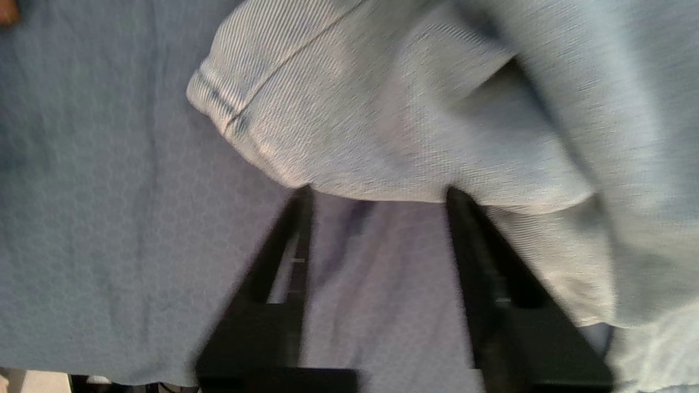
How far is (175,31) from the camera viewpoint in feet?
0.45

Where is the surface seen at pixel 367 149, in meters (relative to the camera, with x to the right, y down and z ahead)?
(0.005, -0.016, 0.115)

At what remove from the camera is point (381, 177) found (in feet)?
0.38

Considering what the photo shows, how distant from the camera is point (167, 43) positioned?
13.8 centimetres

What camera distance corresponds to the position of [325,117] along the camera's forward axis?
0.11m

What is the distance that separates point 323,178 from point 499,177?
56 millimetres

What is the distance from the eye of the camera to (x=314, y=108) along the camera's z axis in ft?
0.37

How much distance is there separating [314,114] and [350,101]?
0.041ft

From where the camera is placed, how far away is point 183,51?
139 millimetres

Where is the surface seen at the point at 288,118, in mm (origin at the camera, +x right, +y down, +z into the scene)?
(-20, -25, 113)

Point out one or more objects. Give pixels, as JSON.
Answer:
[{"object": "light-blue trousers", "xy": [382, 120]}]

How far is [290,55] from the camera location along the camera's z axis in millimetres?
107

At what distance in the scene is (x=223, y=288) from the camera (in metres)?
0.19
